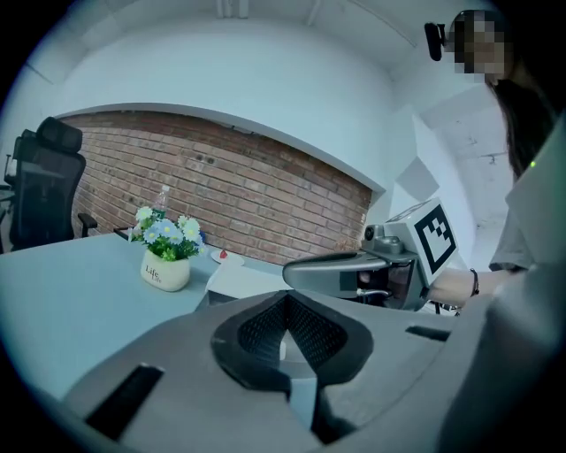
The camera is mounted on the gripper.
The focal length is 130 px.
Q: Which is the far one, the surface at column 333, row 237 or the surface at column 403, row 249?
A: The surface at column 333, row 237.
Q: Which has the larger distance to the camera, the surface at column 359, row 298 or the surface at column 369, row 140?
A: The surface at column 369, row 140.
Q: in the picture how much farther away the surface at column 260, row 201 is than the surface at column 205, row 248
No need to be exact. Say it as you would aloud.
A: Forty-three centimetres.
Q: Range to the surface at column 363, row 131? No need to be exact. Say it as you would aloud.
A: Sixty-nine centimetres.
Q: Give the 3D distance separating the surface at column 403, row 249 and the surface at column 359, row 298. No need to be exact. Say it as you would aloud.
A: Seven centimetres.
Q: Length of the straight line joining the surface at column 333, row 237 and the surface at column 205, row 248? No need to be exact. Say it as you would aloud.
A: Seventy-five centimetres.
